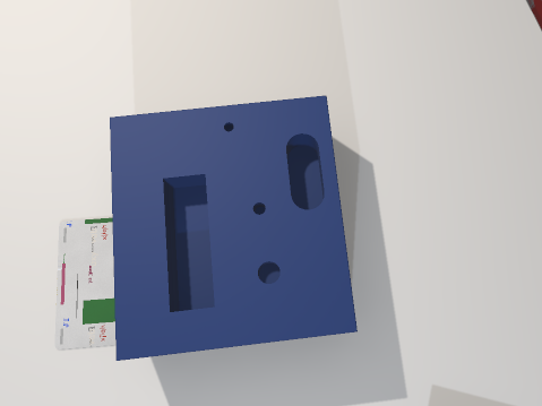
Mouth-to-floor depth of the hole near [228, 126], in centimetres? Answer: 1.0 cm.
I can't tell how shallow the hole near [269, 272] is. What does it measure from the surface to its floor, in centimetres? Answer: 0.8 cm.
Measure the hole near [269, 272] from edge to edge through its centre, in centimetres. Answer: 1.3 cm.
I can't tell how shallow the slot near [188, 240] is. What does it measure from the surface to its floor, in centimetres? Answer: 2.3 cm.
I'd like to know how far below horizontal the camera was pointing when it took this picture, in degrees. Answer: 76°.
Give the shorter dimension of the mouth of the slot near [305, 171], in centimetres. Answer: 2.0 cm.
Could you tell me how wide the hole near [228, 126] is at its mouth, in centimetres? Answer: 0.6 cm.
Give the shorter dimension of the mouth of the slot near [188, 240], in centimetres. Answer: 2.5 cm.
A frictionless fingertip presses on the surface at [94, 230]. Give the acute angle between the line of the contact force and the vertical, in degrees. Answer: 0°.
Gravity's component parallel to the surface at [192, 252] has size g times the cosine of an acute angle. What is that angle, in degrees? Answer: 90°.
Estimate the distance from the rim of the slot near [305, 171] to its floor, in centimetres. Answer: 2.1 cm.
